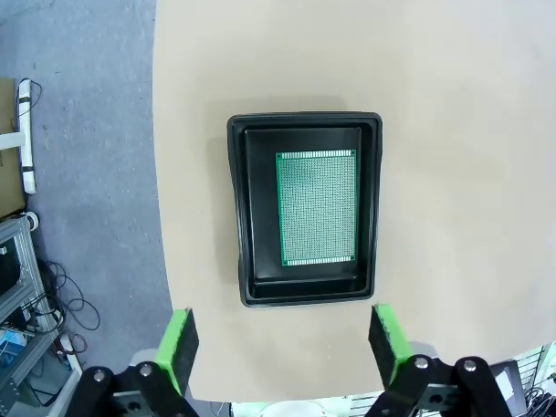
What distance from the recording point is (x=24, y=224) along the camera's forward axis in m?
1.076

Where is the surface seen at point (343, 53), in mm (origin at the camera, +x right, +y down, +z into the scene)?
(63, -151, 292)

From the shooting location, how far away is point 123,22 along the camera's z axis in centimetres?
100.2

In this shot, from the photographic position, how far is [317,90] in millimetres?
301

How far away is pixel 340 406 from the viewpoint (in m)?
0.579

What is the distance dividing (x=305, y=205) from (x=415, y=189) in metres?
0.122

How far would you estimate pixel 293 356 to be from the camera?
383mm

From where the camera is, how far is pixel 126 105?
3.592ft

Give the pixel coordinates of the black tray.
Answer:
(236, 217)

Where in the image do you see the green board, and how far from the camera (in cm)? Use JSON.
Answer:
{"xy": [318, 208], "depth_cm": 33.0}

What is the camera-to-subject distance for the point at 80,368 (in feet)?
4.688

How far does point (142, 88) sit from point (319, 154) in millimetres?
1010

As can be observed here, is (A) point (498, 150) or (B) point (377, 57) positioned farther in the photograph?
(A) point (498, 150)

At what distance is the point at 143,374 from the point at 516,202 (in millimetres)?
434

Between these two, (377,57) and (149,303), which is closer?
(377,57)

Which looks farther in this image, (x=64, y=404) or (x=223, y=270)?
(x=64, y=404)

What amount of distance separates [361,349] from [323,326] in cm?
6.9

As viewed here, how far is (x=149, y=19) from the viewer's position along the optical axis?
1.006 m

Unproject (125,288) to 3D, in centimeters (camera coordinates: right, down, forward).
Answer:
(-66.2, 34.6, 129.9)
